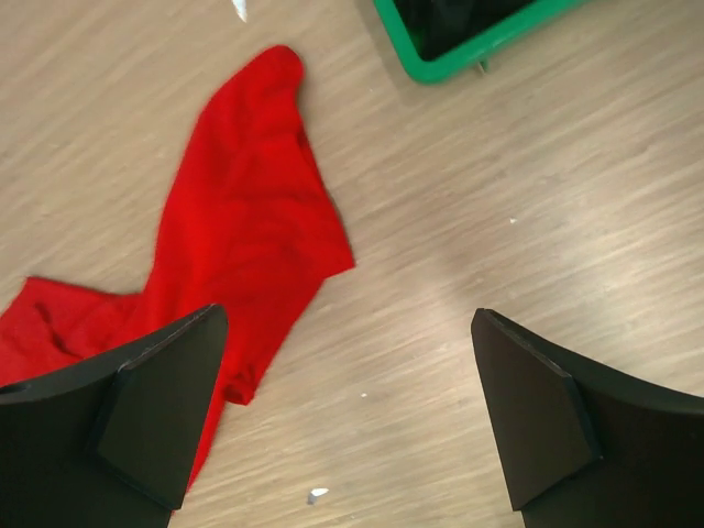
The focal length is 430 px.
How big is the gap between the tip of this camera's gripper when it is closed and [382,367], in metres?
0.22

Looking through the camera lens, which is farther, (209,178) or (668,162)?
(209,178)

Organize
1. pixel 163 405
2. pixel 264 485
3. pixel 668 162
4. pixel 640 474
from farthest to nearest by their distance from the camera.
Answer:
pixel 264 485 → pixel 668 162 → pixel 163 405 → pixel 640 474

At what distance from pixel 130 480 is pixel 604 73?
1.150ft

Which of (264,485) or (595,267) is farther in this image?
(264,485)

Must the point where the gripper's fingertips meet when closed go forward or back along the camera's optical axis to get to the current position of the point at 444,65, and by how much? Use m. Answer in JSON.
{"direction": "forward", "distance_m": 0.118}

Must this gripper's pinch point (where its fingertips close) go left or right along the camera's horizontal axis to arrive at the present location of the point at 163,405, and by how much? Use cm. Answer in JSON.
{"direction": "left", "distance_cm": 4.2}

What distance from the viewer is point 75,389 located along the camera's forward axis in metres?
0.07

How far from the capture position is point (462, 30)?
27.2 centimetres

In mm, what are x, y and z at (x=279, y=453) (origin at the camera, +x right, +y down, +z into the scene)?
(-68, 174, 393)

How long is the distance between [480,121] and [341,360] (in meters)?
0.22

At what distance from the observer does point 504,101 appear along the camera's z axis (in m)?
0.32

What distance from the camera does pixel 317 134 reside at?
1.169 feet

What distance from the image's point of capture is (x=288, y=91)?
1.131 ft

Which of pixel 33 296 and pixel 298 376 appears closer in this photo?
pixel 298 376

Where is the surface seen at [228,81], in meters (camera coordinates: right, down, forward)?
(-0.106, -0.153, 0.361)

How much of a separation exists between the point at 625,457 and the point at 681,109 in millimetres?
313

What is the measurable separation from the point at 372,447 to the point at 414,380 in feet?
0.24

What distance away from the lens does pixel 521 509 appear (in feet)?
0.34

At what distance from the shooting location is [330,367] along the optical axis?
0.37m

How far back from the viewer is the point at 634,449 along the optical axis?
63 millimetres

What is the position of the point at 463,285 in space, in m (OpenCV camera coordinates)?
(0.085, 0.017, 0.334)

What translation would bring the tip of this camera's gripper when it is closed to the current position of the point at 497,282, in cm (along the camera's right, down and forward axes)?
(11.2, -0.4, 17.8)

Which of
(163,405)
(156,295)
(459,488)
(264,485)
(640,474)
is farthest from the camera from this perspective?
(264,485)

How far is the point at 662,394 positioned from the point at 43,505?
104 mm

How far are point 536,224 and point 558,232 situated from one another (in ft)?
0.05

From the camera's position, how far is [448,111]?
32.6 cm
